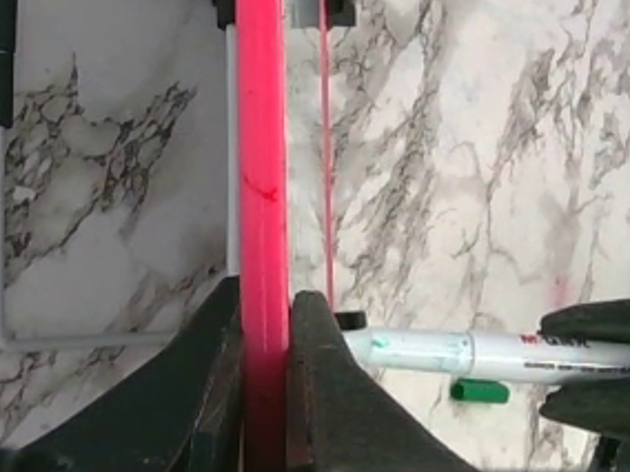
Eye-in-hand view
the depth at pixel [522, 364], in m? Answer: It's 0.174 metres away.
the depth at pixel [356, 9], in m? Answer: It's 0.409 metres away.
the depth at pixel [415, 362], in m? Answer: It's 0.173 metres away.
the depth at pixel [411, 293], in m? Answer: It's 0.465 metres away.
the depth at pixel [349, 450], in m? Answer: It's 0.082 metres away.
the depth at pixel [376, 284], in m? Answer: It's 0.446 metres away.
